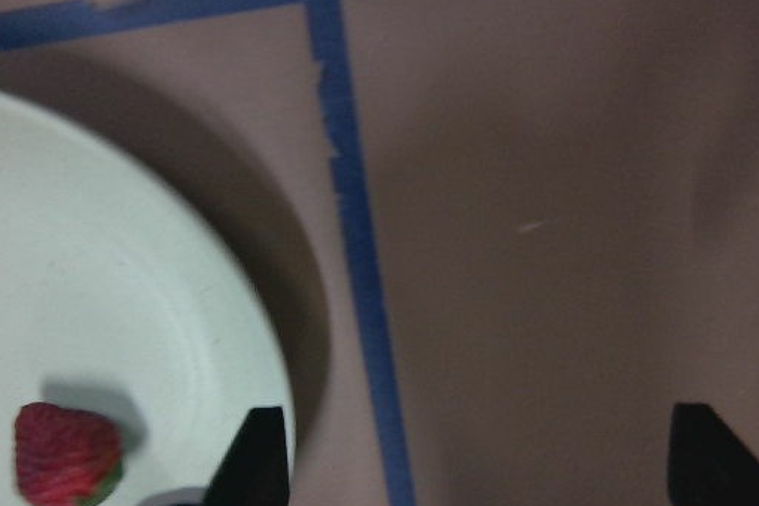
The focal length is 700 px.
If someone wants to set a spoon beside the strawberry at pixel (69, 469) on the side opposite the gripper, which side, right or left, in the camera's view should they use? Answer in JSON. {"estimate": "left"}
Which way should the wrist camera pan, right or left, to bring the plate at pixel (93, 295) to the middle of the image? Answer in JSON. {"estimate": "left"}
